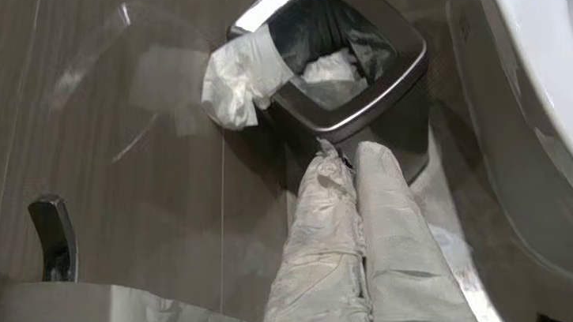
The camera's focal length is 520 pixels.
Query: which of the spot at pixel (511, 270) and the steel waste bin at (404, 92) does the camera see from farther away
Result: the spot at pixel (511, 270)
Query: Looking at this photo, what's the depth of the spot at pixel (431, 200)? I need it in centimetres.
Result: 81.7 centimetres
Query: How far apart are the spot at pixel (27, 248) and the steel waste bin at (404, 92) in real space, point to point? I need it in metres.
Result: 0.435 metres
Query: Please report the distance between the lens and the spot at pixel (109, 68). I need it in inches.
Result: 15.2 inches
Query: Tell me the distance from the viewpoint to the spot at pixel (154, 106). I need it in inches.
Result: 17.6 inches
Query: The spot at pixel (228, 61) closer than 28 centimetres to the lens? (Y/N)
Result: N
